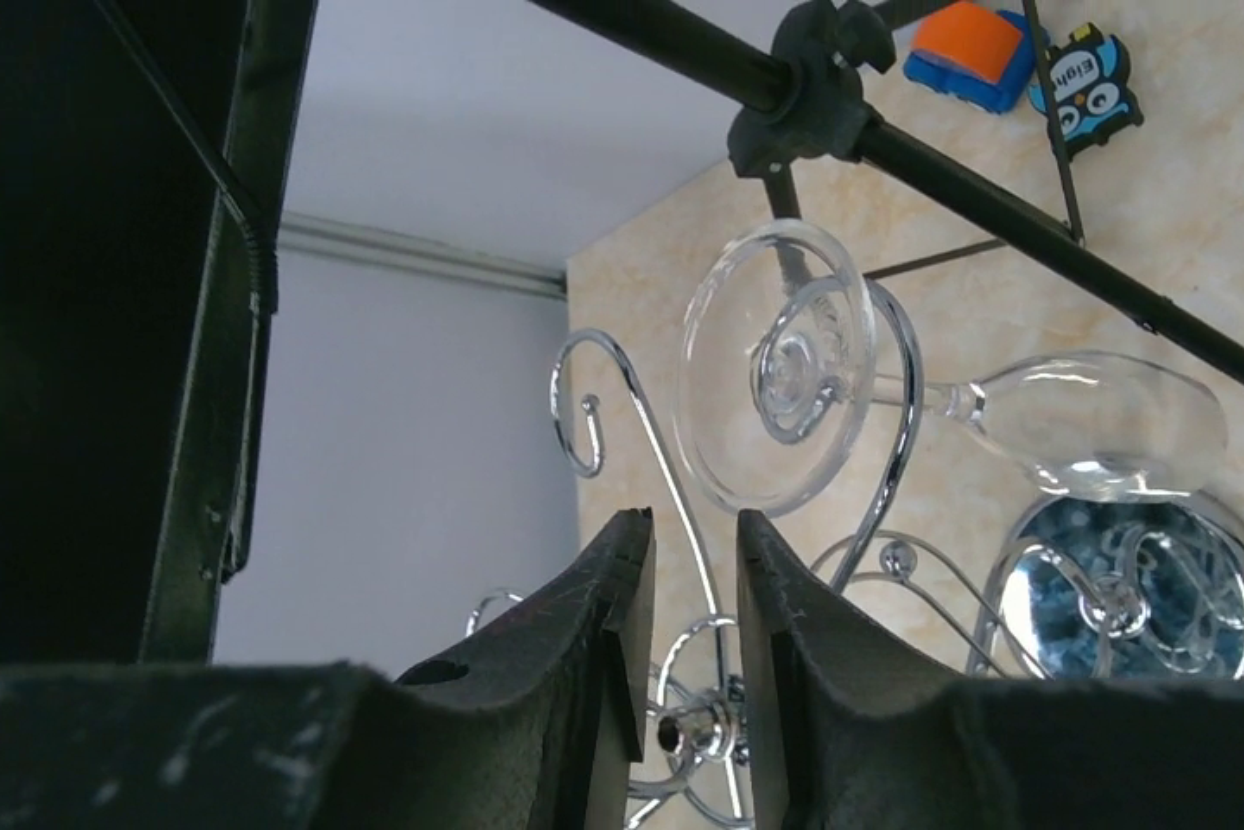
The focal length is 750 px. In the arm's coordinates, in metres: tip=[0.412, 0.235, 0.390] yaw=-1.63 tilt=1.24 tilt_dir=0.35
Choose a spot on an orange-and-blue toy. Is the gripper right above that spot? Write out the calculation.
Orange-and-blue toy: pixel (971, 59)
Going straight down, the gripper lands at: (1214, 543)
Gap right in the image: about -0.083 m
Gap up in the image: about 0.291 m
Image right, in the arm's axes = (cos(yaw), sin(yaw)) = (cos(-1.63), sin(-1.63)) = (-0.059, -0.998)
Image up, in the arm's axes = (-sin(yaw), cos(yaw)) = (0.998, -0.059)
Move = gap right * image right + gap up * image up = -0.083 * (-0.059, -0.998) + 0.291 * (0.998, -0.059) = (0.295, 0.066) m
New position = tip + move = (0.412, 0.235) + (0.295, 0.066) = (0.707, 0.301) m
Length of the move = sqrt(0.295^2 + 0.066^2) = 0.302 m
Lined up (within 0.02 m)? 0.302 >= 0.02, so no
